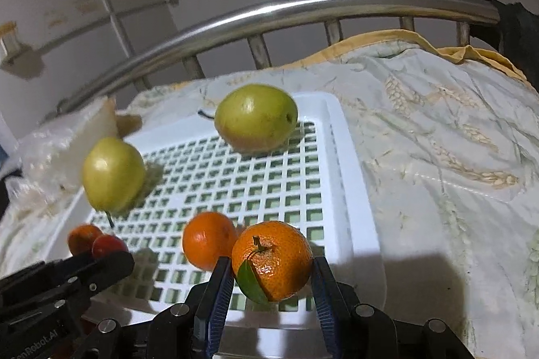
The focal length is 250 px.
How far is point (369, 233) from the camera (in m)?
0.123
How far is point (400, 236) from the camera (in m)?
0.147
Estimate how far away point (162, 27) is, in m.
1.068
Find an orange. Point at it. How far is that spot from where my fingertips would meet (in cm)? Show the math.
Where the fingertips would meet: at (270, 268), depth ~ 12.9 cm
Orange: at (283, 267), depth ~ 10.4 cm
Ahead = object depth - fingertip depth = 10.4 - 12.9 = -2.5 cm
Right of the fingertips ~ 0.5 cm
Down from the fingertips ~ -0.7 cm
Straight-line distance = sqrt(ahead**2 + right**2 + down**2) = sqrt((-2.5)**2 + 0.5**2 + (-0.7)**2) = 2.6 cm
